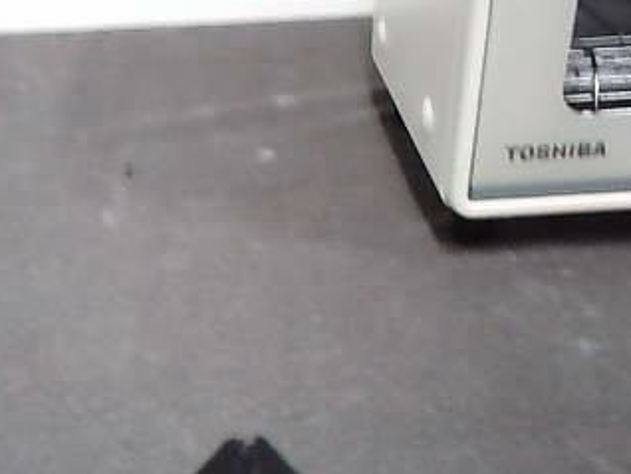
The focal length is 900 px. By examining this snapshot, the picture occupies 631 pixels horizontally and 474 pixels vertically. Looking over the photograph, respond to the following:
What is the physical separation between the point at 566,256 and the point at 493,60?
0.099 metres

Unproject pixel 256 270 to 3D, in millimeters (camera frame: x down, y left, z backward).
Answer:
(15, 26, -396)

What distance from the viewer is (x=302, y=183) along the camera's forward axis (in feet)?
1.534

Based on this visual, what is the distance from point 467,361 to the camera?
1.120 feet

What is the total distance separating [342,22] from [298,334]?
0.400 meters

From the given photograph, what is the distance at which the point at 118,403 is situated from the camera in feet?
1.042

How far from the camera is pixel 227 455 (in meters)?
0.121

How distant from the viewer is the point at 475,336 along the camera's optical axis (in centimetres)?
35.5

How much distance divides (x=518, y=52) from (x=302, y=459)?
17.7 cm

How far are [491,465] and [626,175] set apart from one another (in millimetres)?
153

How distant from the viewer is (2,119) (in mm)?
542

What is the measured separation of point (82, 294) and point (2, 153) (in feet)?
0.524

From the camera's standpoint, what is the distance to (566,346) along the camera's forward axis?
0.351 meters

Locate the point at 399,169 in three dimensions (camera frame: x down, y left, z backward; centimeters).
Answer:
(-3.5, -4.4, -48.1)

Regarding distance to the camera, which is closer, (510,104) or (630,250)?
(510,104)

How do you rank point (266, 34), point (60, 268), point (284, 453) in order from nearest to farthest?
point (284, 453) → point (60, 268) → point (266, 34)

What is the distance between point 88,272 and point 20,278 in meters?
0.029

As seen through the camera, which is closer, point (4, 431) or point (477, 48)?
point (4, 431)

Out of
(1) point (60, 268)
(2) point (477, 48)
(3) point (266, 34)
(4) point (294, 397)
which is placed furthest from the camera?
(3) point (266, 34)

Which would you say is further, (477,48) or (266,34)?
(266,34)

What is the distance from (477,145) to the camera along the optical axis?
0.375 metres

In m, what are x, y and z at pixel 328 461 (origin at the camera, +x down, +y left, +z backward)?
(0.074, -0.004, -0.294)

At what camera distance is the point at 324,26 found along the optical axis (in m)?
0.691
